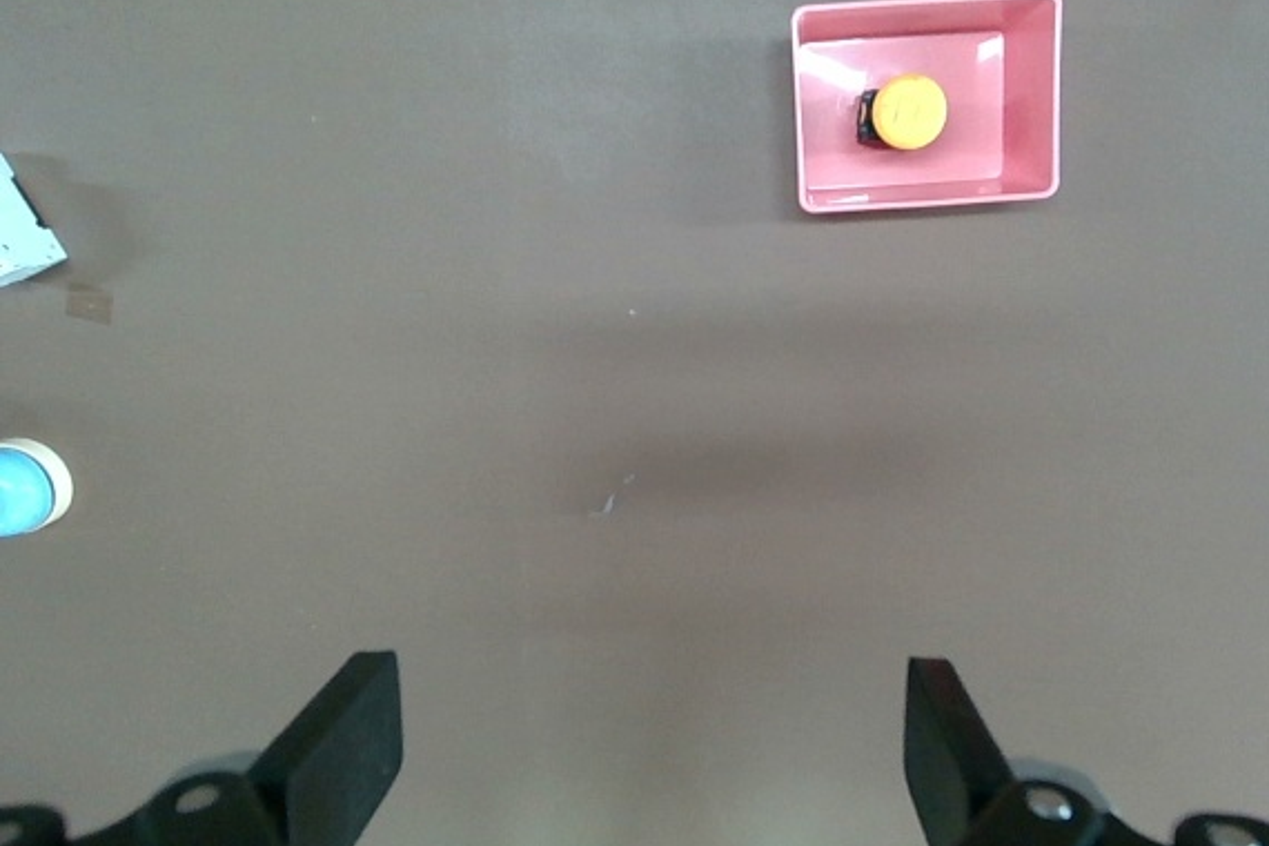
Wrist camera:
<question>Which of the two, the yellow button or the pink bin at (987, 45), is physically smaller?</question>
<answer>yellow button</answer>
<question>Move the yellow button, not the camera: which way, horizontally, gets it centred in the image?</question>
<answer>left</answer>
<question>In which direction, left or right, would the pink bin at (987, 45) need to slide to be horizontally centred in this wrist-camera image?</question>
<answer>left</answer>
